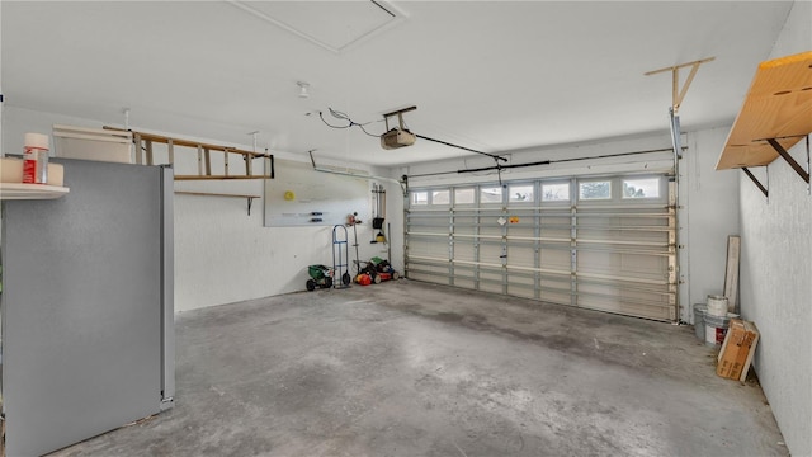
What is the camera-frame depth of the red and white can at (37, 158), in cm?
175.6
